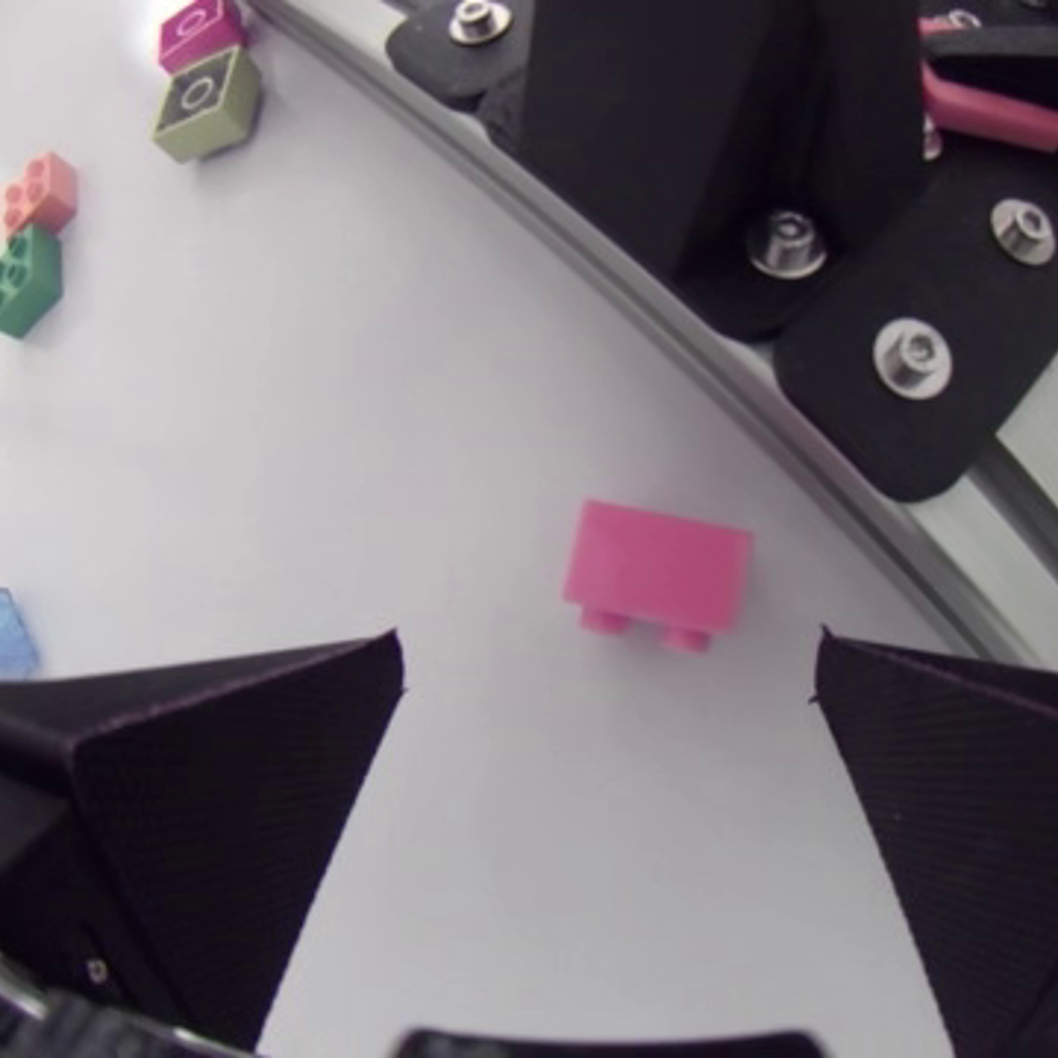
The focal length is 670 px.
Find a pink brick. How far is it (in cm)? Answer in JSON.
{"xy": [656, 562], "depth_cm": 11.9}
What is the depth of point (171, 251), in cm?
18.0
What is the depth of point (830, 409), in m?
0.10
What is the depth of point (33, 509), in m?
0.17
